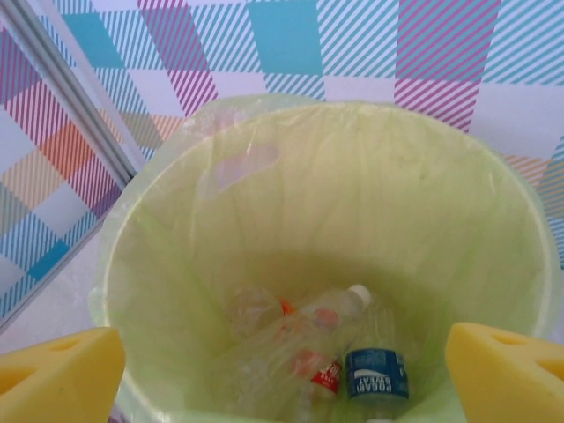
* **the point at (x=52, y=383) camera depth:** 6.6 centimetres
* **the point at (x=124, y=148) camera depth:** 76.7 centimetres
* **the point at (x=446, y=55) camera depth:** 35.4 centimetres
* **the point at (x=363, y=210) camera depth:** 36.3 centimetres
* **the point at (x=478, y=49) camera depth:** 33.7 centimetres
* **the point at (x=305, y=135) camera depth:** 31.6 centimetres
